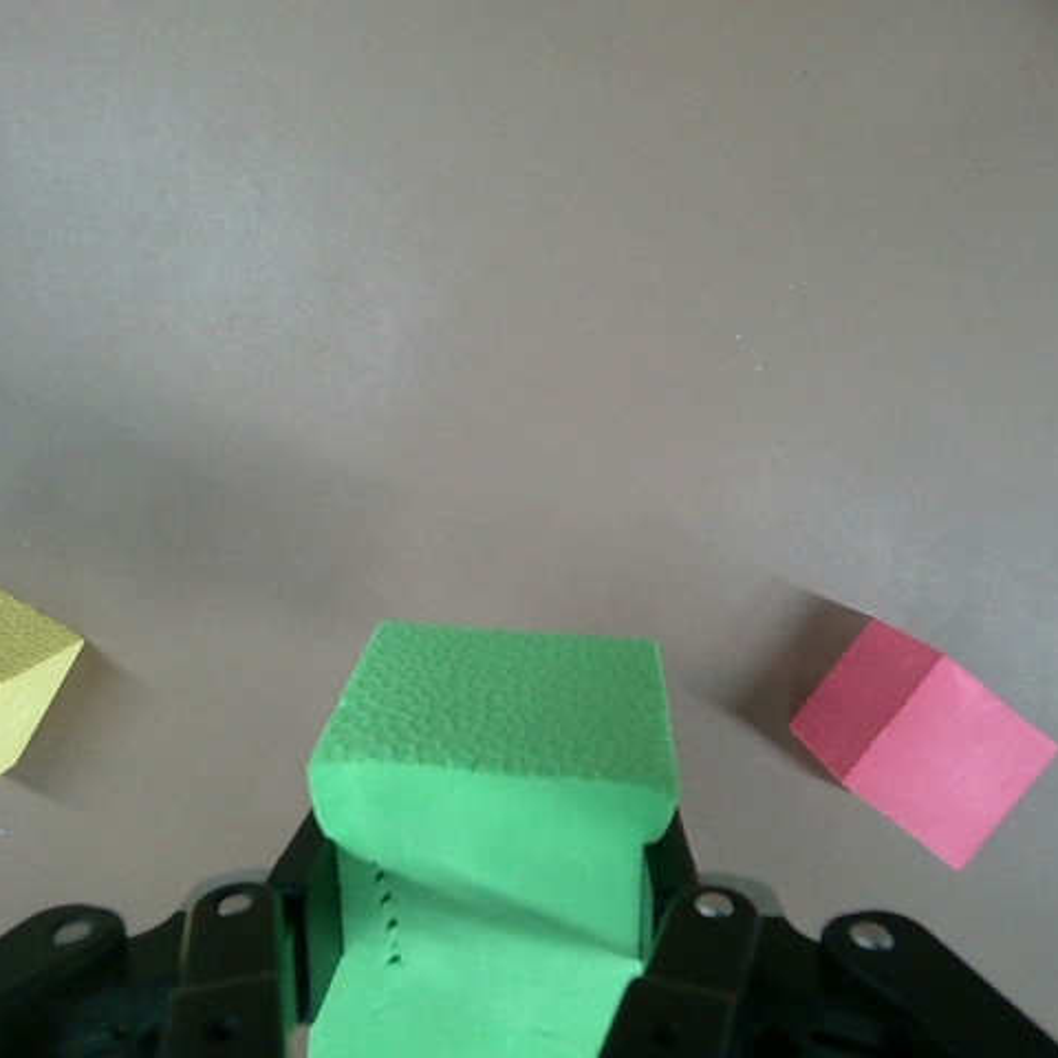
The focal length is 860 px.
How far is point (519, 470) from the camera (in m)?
0.342
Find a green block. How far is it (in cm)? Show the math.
Pixel: (494, 776)
Edge pixels: (336, 840), (653, 840)
Size in pixels = 653 − 336 = 317 px
Physical size ≈ 5.1 cm
Depth = focal length × physical size / size in pixels = 860 × 5.1 / 317 = 13.8 cm
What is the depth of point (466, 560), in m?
0.346
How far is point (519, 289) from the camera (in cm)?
33.2
